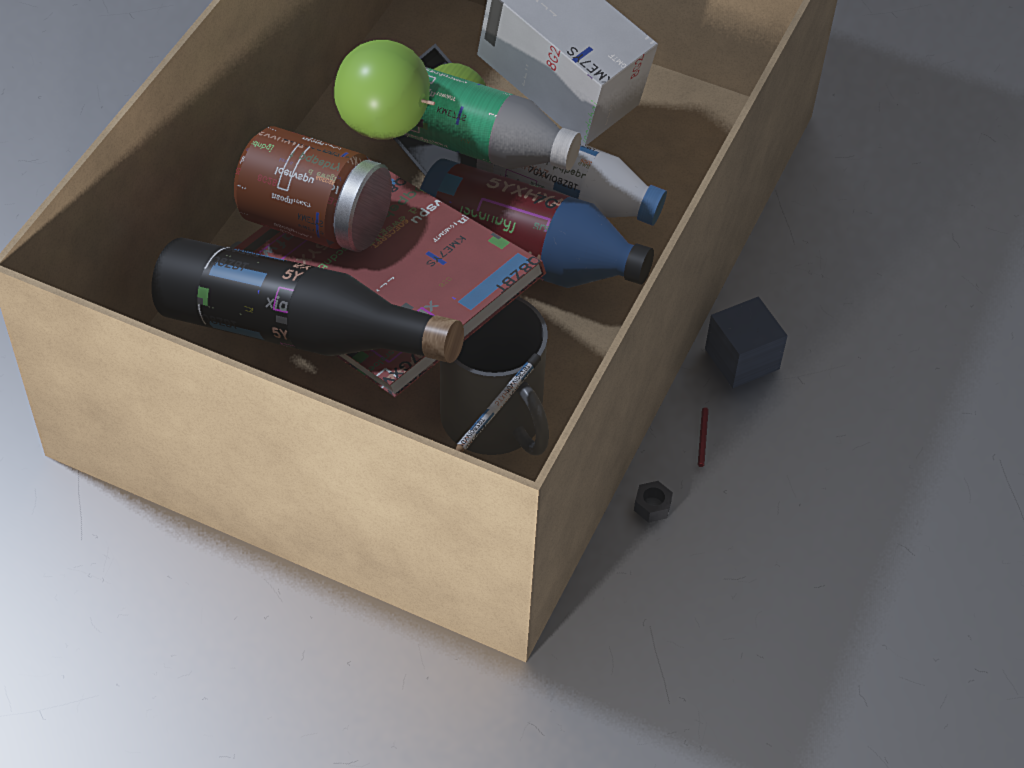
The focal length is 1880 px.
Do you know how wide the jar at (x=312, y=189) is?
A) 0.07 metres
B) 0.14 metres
A
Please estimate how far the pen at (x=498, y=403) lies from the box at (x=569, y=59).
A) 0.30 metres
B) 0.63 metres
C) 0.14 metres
A
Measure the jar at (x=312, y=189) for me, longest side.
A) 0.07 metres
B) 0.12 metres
B
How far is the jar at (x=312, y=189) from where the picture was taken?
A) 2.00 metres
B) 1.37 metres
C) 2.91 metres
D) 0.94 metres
B
